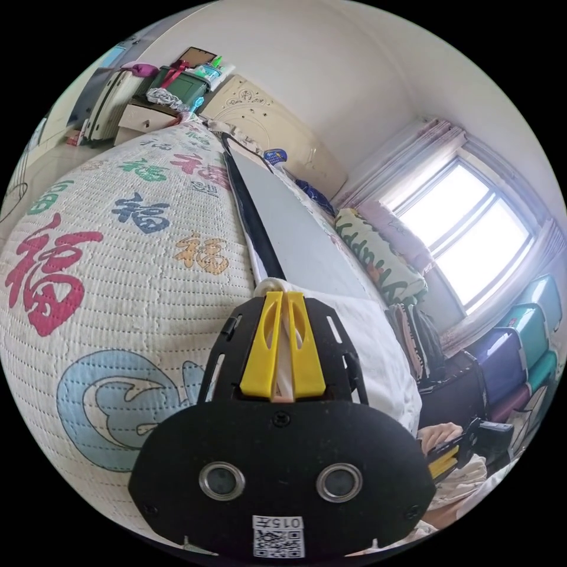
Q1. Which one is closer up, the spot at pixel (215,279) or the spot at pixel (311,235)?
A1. spot at pixel (215,279)

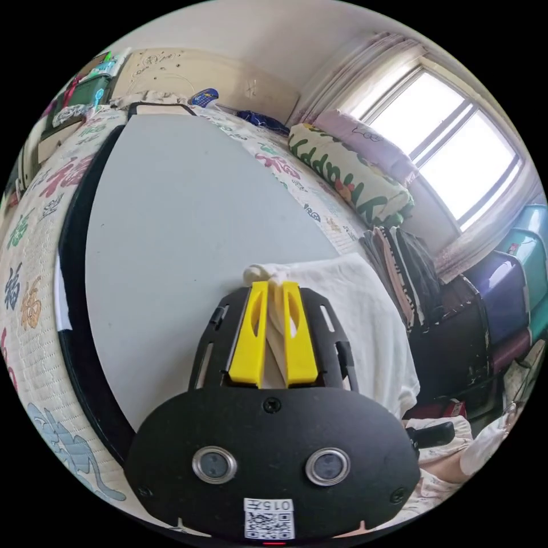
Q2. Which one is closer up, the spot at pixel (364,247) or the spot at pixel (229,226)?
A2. spot at pixel (229,226)

